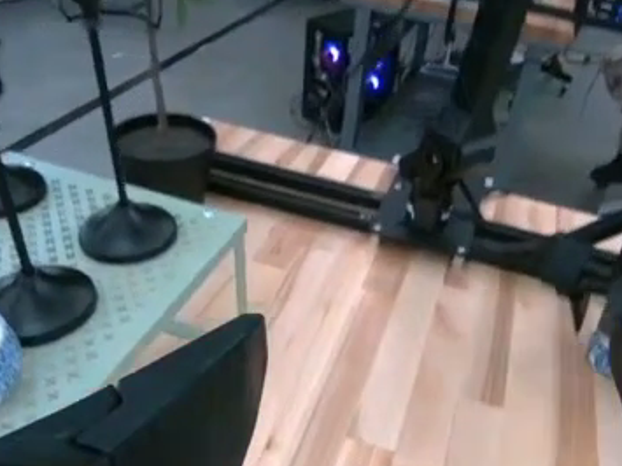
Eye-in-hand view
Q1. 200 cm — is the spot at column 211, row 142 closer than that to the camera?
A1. Yes

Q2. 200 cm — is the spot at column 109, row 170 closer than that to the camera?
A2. No

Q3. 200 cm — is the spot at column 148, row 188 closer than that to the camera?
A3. Yes

